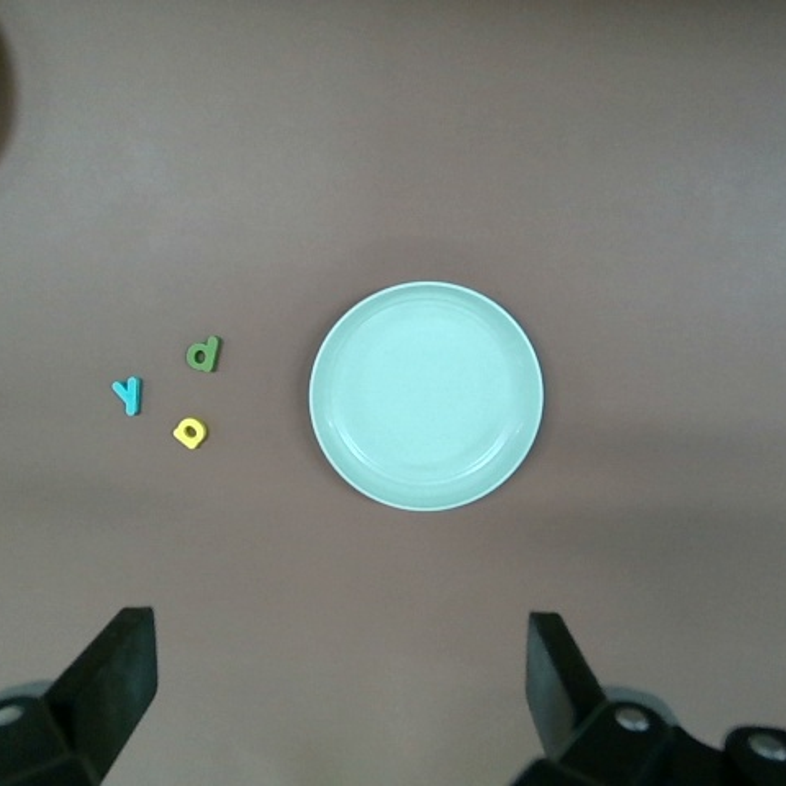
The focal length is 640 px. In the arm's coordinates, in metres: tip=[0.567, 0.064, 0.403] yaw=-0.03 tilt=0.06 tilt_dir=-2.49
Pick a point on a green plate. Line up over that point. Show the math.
Green plate: pixel (426, 395)
Spot straight below the gripper: (391, 394)
Offset right in the image ≈ 0.030 m
Offset up in the image ≈ -0.001 m
Image right, in the arm's axes = (cos(yaw), sin(yaw)) = (cos(-0.03), sin(-0.03)) = (1.000, -0.030)
Image up, in the arm's axes = (-sin(yaw), cos(yaw)) = (0.030, 1.000)
Move = offset right · image right + offset up · image up = 0.030 · (1.000, -0.030) + (-0.001) · (0.030, 1.000) = (0.030, -0.002) m
Goal = tip + move = (0.567, 0.064) + (0.030, -0.002) = (0.597, 0.062) m
Length of the move = √(0.030² + (-0.002)²) = 0.030 m
Lined up before moving (within 0.02 m)? 0.030 ≥ 0.02, so no
